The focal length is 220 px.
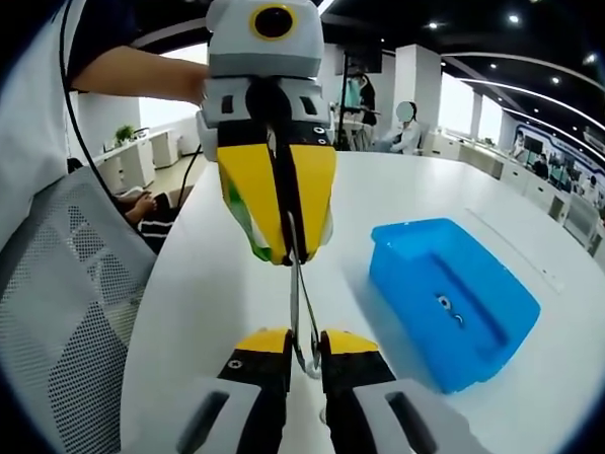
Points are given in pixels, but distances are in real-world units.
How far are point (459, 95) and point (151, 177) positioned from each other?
6720mm

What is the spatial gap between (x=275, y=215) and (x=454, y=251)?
0.768ft

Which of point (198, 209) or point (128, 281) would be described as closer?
point (128, 281)

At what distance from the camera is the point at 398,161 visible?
2.179ft

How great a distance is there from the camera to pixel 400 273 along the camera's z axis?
0.528 ft

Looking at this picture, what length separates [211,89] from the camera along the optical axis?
0.347ft

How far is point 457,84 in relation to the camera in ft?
10.825

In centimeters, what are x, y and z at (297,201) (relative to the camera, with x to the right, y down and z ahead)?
(-0.2, -1.1, 8.7)

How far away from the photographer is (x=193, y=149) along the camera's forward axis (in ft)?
12.596

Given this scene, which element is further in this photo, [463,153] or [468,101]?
[468,101]

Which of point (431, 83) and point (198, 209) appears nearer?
point (198, 209)

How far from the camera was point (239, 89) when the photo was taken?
0.110 metres

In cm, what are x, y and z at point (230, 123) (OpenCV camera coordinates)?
(-3.6, -5.2, 9.4)

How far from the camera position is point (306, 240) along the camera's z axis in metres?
0.081

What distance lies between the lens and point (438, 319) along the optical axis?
118 mm

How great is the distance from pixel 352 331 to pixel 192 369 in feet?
0.444

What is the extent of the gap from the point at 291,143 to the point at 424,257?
0.730 ft

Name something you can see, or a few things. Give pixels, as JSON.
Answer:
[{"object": "thin tweezers", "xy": [299, 291]}]
